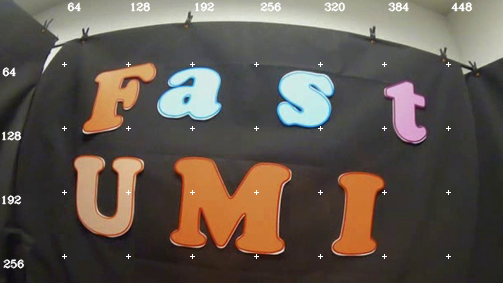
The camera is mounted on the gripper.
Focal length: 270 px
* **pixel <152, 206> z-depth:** 0.843m
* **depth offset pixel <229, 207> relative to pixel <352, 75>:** -0.165m
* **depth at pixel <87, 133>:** 0.940m
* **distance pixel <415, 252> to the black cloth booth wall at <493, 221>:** 0.384m
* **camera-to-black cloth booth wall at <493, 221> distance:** 0.675m
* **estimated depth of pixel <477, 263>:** 0.665m
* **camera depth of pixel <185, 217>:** 0.826m
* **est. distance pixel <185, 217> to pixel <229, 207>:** 0.153m
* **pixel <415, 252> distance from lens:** 0.752m
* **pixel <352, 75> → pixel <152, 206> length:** 0.929m
